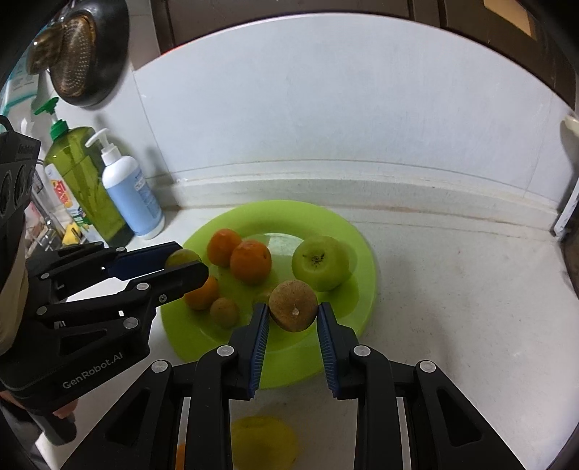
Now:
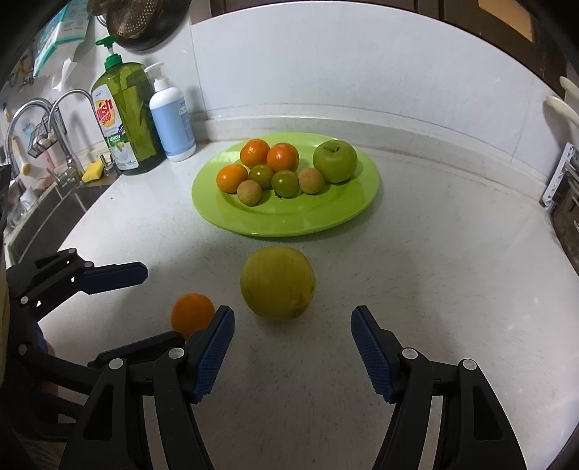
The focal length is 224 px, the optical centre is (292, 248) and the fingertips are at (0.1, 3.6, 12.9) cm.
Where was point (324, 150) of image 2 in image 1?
[305, 259]
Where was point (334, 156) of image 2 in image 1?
[318, 268]
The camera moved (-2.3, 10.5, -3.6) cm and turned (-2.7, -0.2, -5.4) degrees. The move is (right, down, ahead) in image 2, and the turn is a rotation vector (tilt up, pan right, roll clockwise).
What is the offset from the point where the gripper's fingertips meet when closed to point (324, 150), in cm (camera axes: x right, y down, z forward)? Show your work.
Match in image 1: (305, 259)
Lens distortion: too large to triangulate
Estimated depth: about 22.1 cm
Right of the camera: about 3.4 cm
Down from the camera: about -10.5 cm
Offset = (right, down, depth) - fingertips = (3.4, -10.5, 22.1) - (0.1, 3.6, 12.9) = (3.3, -14.1, 9.2) cm
Between the fingers? no
